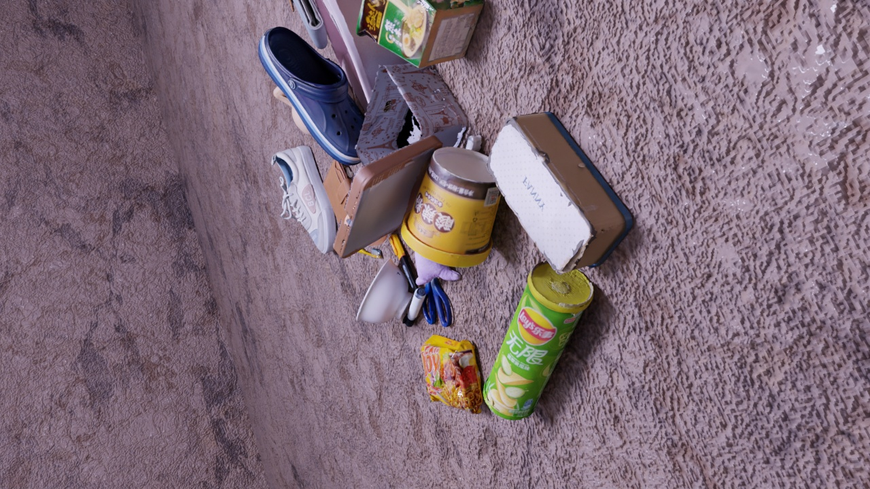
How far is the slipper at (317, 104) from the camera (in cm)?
101.0
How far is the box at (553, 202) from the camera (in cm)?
65.6
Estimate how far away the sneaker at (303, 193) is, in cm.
131.4
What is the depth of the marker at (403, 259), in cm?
103.3
